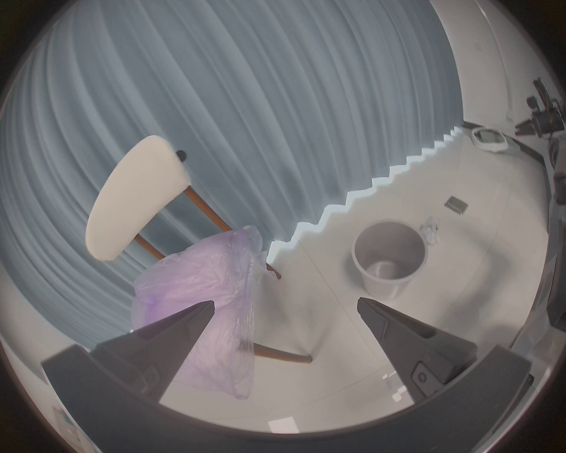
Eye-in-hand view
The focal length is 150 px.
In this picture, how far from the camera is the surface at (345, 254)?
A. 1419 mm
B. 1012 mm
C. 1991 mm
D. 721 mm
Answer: D. 721 mm
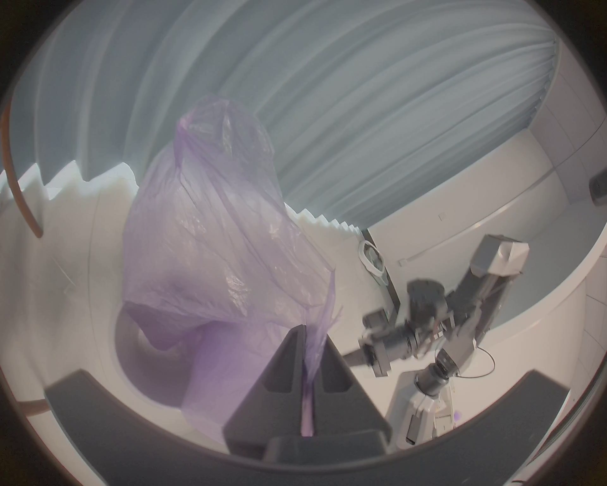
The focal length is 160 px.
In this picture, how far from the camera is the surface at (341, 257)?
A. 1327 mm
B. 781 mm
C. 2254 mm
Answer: A. 1327 mm
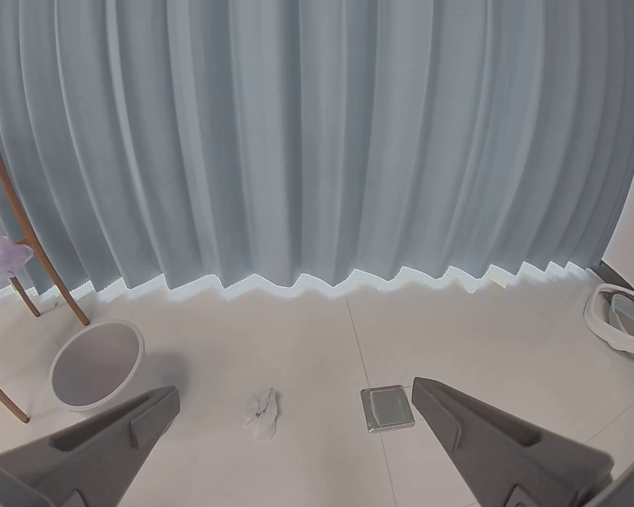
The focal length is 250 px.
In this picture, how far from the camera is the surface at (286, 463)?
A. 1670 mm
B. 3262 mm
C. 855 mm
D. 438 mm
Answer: D. 438 mm
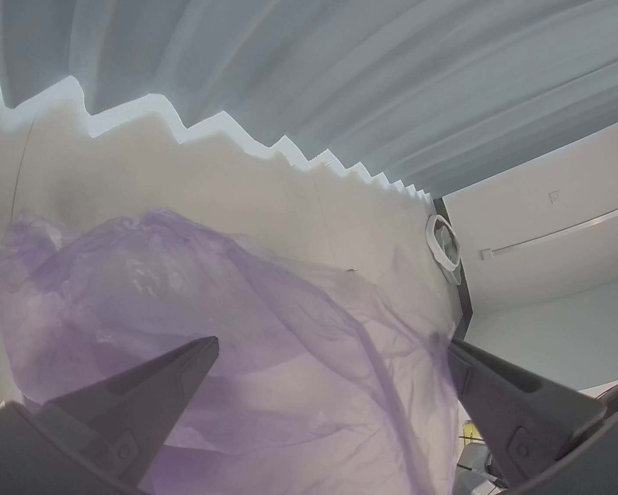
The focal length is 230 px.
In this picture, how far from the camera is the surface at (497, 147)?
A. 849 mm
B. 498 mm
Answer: A. 849 mm
